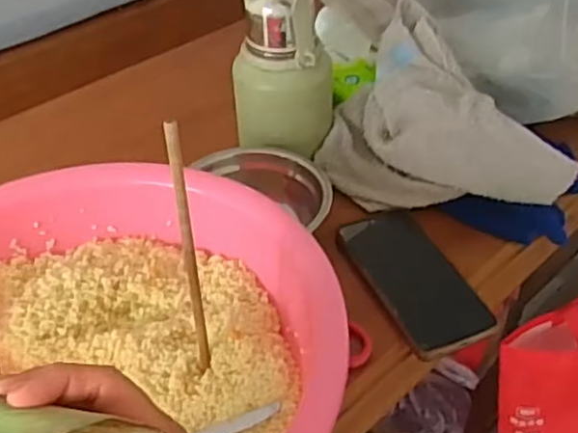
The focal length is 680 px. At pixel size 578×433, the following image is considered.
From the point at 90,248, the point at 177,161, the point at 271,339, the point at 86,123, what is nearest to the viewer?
the point at 177,161

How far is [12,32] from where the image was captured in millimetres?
1155

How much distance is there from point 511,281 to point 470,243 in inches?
2.04

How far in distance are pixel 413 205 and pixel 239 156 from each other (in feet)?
0.584

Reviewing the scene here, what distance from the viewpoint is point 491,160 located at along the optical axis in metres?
0.638

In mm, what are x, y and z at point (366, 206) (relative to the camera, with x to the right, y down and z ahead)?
(78, -10, 693)

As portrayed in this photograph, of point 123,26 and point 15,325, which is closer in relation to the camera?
point 15,325

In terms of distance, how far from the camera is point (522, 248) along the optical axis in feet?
2.116

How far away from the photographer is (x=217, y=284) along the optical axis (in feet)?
1.785

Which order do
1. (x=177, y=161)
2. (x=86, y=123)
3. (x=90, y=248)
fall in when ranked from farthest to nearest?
(x=86, y=123)
(x=90, y=248)
(x=177, y=161)

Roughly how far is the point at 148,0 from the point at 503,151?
0.853 metres

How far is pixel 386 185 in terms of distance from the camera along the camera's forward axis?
0.690m

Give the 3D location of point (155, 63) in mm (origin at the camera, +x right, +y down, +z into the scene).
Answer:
(-182, -209, 927)

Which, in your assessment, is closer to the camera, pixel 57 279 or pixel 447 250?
pixel 57 279

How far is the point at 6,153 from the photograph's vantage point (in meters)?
0.813

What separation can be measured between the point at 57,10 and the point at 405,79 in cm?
77.8

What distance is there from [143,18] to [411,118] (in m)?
0.736

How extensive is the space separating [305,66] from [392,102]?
0.096m

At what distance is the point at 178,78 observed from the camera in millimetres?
927

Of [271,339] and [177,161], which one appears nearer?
[177,161]

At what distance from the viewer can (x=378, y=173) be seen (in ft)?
2.280

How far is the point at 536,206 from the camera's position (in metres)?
0.662

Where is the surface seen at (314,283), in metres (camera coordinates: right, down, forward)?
(0.017, 0.046, 0.473)
